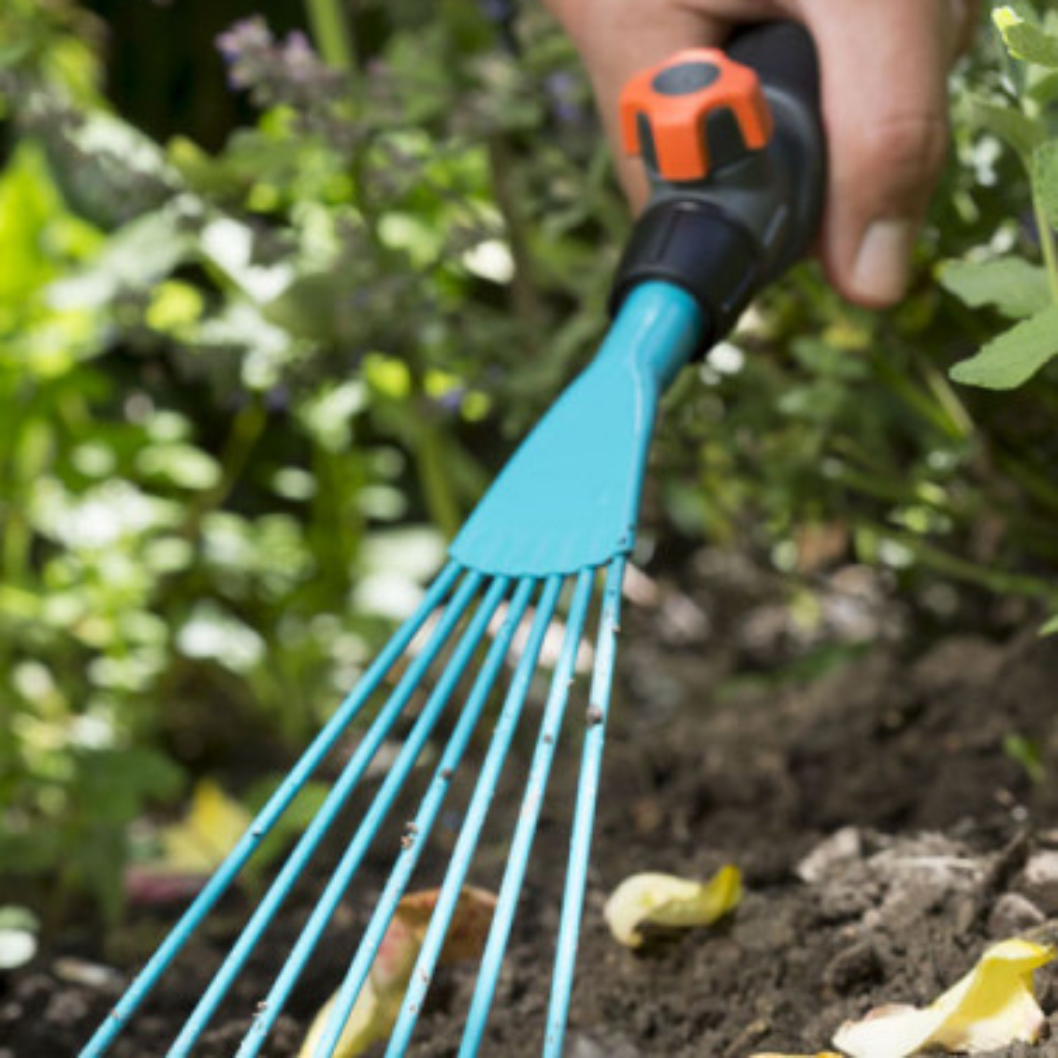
The distance between the lens and the rubber grip located at (739, 192) is 60 cm.
For the rubber grip located at (739, 192), the width is 4 cm.
